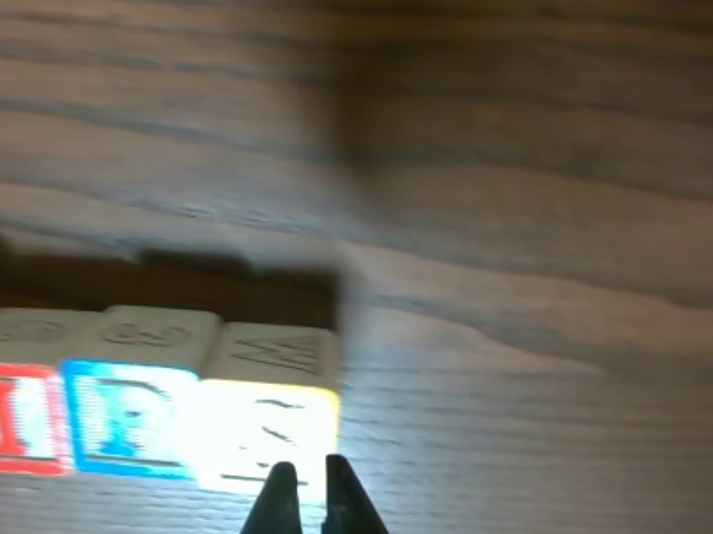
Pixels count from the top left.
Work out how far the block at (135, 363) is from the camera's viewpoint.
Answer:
Around 4.9 inches
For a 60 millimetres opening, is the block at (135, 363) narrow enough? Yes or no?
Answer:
Yes
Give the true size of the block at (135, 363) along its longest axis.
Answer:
Around 1.6 inches
